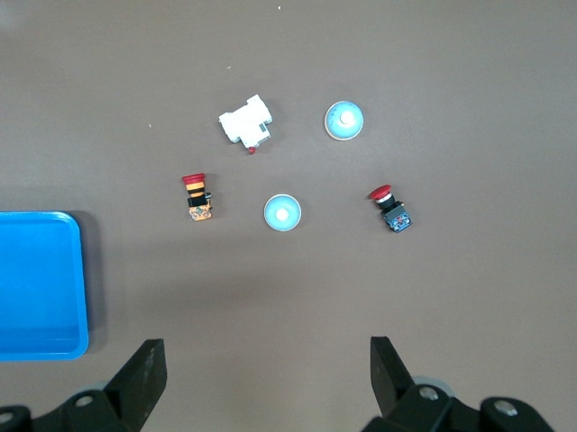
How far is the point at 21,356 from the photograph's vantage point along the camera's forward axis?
61.1 cm

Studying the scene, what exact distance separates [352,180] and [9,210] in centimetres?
60.6

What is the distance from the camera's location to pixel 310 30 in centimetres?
57.7

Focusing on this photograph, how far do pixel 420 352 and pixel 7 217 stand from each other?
0.76 meters

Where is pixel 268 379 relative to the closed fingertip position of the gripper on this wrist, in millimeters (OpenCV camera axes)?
(-30, 240, 479)

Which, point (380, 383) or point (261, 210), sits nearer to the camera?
point (380, 383)

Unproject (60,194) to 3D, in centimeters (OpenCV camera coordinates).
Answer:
(-40.4, -4.0, 60.8)

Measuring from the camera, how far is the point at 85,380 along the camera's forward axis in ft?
2.12

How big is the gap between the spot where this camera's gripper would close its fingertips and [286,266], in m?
0.46

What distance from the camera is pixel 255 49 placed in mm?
581

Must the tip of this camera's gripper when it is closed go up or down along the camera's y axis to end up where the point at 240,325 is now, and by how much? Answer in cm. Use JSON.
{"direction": "down", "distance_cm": 13.6}

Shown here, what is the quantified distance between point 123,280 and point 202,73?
1.279ft

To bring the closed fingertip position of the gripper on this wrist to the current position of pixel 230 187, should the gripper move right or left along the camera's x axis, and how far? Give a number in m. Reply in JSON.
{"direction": "left", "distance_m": 0.093}

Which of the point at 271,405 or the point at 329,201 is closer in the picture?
the point at 329,201

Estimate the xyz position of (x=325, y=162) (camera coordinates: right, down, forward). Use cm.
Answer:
(6.1, -9.5, 60.1)

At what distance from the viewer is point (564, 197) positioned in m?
0.60

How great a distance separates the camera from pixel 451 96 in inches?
23.07

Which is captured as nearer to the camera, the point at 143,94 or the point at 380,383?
the point at 380,383

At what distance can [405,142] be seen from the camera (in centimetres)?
59.5

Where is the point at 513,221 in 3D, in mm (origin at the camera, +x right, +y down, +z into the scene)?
(391, 8, 608)

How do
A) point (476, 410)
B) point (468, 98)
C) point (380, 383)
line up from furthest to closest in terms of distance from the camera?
1. point (468, 98)
2. point (380, 383)
3. point (476, 410)

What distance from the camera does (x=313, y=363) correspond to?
0.64 m

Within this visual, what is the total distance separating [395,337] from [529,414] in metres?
0.58

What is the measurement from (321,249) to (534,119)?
42.6cm

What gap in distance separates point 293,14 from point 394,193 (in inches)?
13.53

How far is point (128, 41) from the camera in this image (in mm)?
580

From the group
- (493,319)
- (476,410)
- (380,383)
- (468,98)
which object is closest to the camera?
(476,410)
